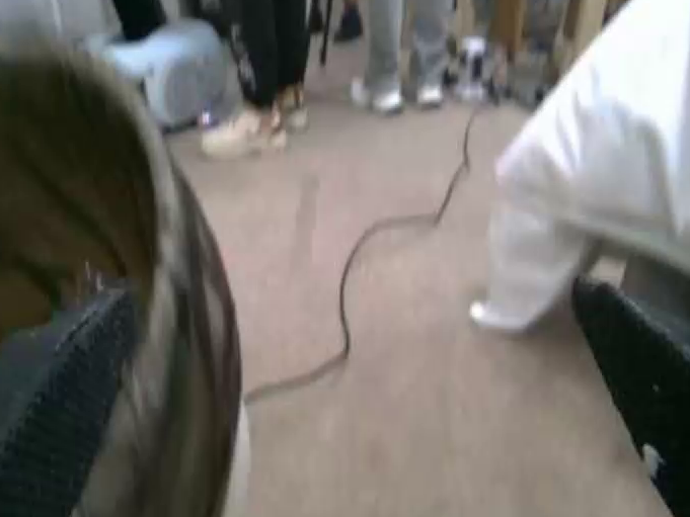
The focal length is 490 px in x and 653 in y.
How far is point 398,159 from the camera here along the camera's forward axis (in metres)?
1.577

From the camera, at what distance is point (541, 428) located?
2.474ft

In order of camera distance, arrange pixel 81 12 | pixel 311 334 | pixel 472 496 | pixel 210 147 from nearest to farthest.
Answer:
pixel 472 496 < pixel 311 334 < pixel 210 147 < pixel 81 12

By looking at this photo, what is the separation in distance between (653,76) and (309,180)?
95.5cm

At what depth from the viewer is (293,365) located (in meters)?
0.878

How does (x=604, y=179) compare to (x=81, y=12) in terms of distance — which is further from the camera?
(x=81, y=12)

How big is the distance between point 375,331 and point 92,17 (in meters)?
2.716

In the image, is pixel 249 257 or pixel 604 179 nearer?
pixel 604 179

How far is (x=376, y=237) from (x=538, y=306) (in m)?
0.430

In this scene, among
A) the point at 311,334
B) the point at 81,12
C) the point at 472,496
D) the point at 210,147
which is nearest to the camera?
the point at 472,496

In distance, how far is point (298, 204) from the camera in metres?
1.355

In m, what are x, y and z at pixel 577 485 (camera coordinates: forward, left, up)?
(0.675, -0.310, -0.229)

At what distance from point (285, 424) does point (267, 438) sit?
1.36 inches

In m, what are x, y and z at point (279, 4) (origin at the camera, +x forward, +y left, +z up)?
(1.571, 0.210, 0.600)

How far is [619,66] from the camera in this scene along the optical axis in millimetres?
690

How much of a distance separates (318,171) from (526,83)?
3.415 ft

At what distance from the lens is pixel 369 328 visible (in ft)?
3.123

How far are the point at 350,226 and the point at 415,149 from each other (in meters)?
0.487

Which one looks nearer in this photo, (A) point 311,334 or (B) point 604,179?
(B) point 604,179

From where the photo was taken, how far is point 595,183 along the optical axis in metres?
0.712

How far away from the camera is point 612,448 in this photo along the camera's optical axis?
2.371 feet

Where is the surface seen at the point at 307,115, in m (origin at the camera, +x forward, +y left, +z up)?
(1.924, 0.147, 0.413)

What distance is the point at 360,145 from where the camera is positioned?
1673 millimetres
